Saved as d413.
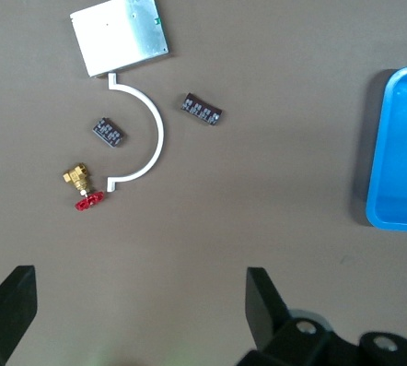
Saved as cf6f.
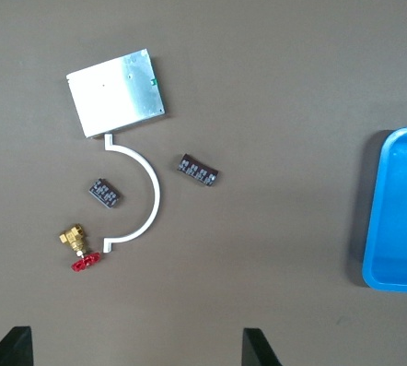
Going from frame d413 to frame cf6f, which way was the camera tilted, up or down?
Up.
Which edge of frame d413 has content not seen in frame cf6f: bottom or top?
Bottom.
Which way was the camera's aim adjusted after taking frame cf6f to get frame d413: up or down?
Down.
